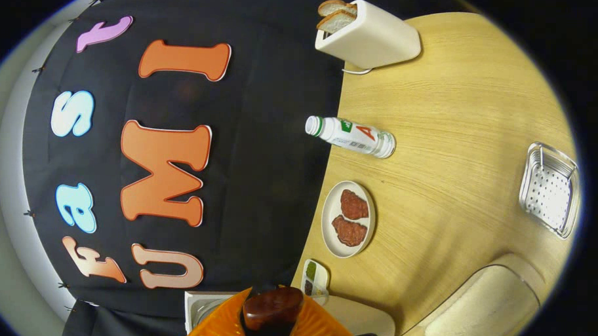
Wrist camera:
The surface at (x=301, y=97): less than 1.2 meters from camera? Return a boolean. True
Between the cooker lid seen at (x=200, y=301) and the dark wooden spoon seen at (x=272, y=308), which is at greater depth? The cooker lid.
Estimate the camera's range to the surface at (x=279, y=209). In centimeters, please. About 69.6 centimeters.
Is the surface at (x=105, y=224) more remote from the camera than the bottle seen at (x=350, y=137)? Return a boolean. True
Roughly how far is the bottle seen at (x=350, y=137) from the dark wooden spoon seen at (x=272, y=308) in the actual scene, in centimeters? About 31.2 centimeters.
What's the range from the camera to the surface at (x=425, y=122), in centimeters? About 31.5 centimeters.
